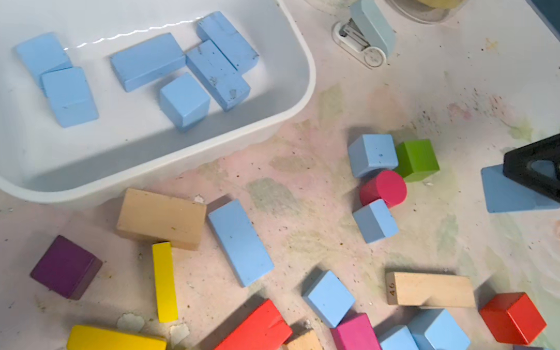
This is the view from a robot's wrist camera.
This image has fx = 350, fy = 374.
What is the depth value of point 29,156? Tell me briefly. The distance from the camera to point 29,156 is 10.2 in.
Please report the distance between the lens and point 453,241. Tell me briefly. Point 453,241 has a depth from the camera of 13.8 in.
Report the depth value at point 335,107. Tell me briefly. Point 335,107 appears at a camera distance of 14.1 in.
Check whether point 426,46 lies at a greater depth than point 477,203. yes
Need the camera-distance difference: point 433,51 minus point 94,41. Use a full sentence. The offset in depth of point 433,51 relative to point 94,41 is 5.0 in.
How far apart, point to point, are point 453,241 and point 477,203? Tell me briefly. Going straight from point 453,241 to point 477,203 covers 2.1 in.
